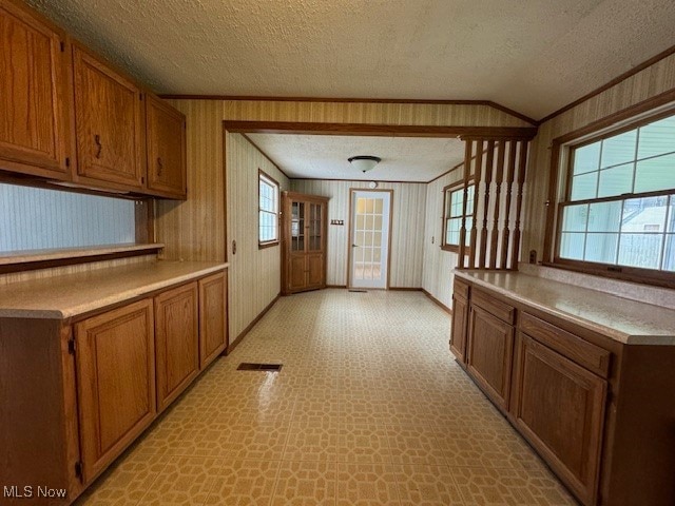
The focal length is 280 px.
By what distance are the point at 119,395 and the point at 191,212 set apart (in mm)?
1687

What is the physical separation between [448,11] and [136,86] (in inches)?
80.7

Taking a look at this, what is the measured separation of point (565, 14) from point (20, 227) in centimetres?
321

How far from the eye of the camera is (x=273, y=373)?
2.50 meters

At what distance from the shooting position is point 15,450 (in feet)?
4.00

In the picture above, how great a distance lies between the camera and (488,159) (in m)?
2.75

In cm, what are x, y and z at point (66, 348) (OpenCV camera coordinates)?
(-112, 39, 117)

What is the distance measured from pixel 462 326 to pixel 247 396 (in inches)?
76.5

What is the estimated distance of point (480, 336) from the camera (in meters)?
2.28

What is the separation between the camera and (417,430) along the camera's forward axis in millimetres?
1852

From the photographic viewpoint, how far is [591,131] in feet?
6.76

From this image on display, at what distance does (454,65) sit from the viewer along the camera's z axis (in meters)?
2.02

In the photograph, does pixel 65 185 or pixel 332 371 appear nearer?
pixel 65 185

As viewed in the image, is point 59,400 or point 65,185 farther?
point 65,185

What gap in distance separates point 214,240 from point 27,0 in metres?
1.78

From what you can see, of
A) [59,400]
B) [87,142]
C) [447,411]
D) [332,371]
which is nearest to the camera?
[59,400]

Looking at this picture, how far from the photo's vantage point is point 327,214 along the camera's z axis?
601cm

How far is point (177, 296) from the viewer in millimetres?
1945

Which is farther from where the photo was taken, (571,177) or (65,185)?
(571,177)

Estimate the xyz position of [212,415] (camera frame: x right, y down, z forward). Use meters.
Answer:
(-0.85, 1.11, 1.94)

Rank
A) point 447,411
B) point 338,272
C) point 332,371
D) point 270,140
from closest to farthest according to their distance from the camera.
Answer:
point 447,411
point 332,371
point 270,140
point 338,272

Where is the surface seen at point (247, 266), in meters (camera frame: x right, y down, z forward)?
(-1.09, 0.16, 3.41)

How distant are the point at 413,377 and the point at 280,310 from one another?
2.49 metres
